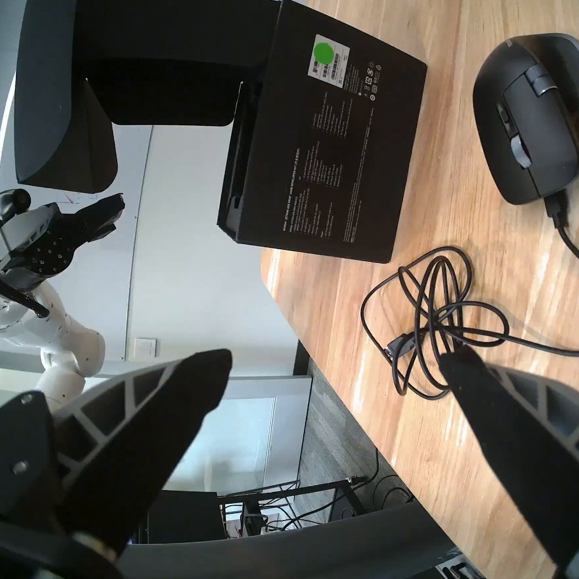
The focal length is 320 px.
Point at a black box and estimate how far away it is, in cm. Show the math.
Pixel: (324, 129)
Edge pixels: (300, 251), (344, 23)
Apparent span = sqrt((344 - 300)^2 + (251 - 23)^2) = 232 px
True span: about 20.7 cm
Depth = focal length * true span / apparent span = 320 * 20.7 / 232 = 28.6 cm
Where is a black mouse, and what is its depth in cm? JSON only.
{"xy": [522, 111], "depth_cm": 16.6}
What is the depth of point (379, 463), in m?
1.488
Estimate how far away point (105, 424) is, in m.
0.065
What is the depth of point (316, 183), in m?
0.281
